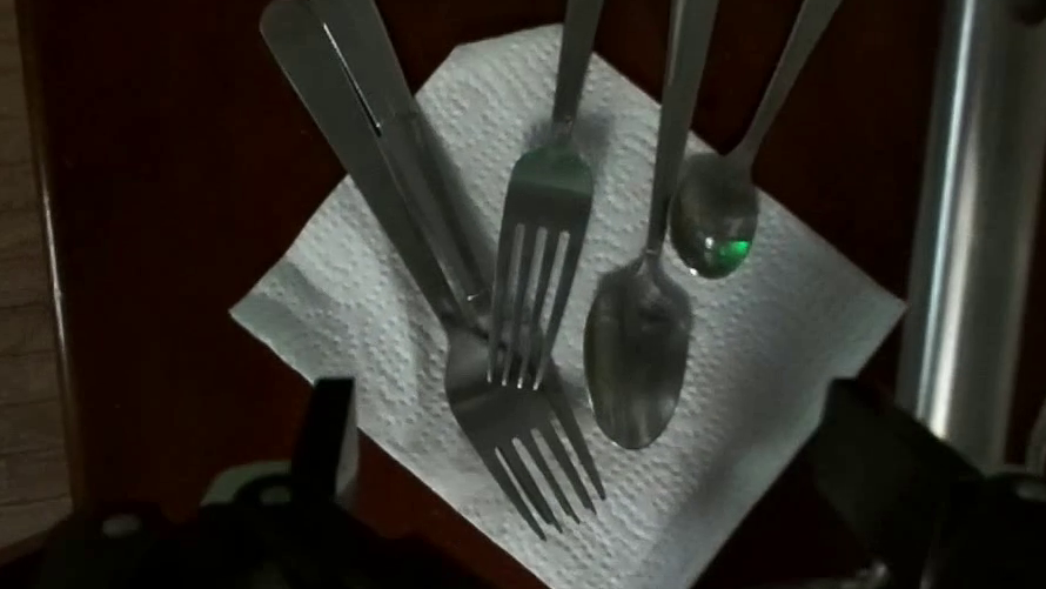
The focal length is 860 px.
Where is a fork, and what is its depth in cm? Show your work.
Position in the image: (503, 417)
Edges: (260, 23), (578, 518)
Apparent size = √((578 − 260)² + (518 − 23)²) = 588 px
Real size ≈ 18.7 cm
Distance = focal length × real size / apparent size = 860 × 18.7 / 588 = 27.4 cm
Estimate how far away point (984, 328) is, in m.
0.217
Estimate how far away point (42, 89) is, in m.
0.275
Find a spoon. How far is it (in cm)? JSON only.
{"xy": [639, 323], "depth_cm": 27.0}
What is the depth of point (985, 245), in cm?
21.7
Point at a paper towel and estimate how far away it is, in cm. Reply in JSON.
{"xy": [796, 318], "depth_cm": 27.9}
